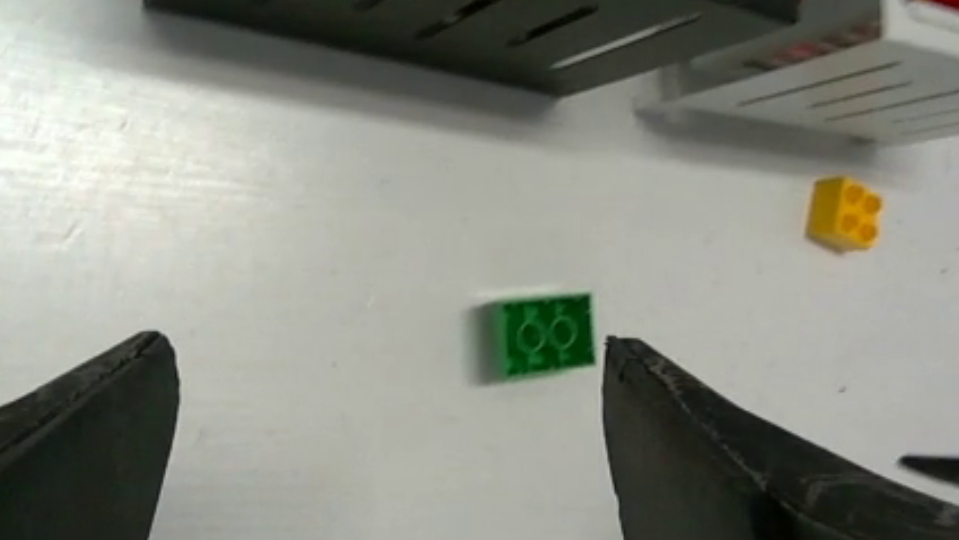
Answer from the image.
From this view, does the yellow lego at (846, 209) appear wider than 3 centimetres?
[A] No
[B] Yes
B

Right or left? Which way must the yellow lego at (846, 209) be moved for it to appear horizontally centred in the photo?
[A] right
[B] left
B

